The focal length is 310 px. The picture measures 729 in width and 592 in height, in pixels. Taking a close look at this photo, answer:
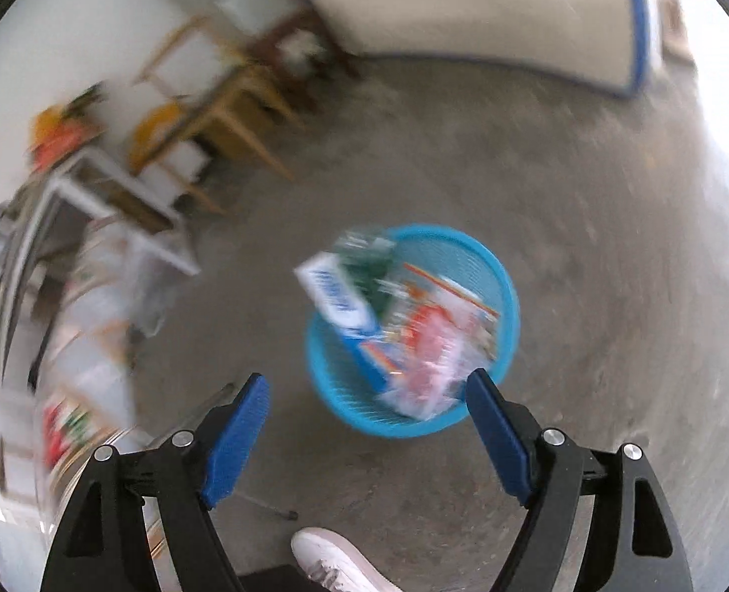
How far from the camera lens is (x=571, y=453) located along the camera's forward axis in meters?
0.062

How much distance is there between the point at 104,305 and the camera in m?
1.089

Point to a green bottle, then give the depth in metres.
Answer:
(369, 258), 0.341 metres

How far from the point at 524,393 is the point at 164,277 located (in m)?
1.355

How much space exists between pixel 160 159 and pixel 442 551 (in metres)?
1.300

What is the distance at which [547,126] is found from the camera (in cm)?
58.8

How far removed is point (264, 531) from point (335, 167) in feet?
3.297

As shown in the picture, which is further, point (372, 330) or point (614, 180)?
point (614, 180)

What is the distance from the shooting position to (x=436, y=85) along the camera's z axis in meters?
0.859

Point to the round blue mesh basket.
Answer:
(509, 293)

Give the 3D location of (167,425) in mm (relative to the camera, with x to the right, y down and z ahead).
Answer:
(-658, 431, 804)

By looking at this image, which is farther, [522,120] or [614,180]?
[522,120]

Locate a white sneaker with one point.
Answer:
(349,577)

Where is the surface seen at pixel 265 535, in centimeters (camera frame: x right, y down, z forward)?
(-22.0, 53.1, 50.2)

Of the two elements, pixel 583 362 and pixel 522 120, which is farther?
pixel 522 120

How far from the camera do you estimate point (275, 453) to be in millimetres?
585

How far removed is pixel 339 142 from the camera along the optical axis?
0.947m

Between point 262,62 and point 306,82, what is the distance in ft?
1.446

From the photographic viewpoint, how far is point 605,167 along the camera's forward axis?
477 millimetres

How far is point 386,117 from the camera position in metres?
0.891
